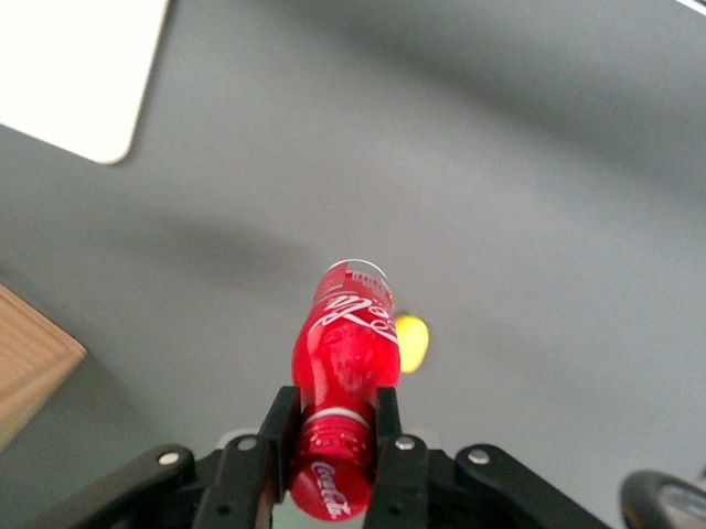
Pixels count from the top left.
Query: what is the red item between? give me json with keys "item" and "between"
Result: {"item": "red coca-cola bottle", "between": "the two black gripper fingers"}
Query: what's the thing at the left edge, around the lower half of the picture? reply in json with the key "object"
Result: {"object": "corner of a light brown wooden item"}
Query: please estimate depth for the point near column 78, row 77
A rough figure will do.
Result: 507 millimetres
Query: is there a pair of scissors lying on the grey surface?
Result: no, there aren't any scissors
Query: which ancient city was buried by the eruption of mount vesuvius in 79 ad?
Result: pompeii
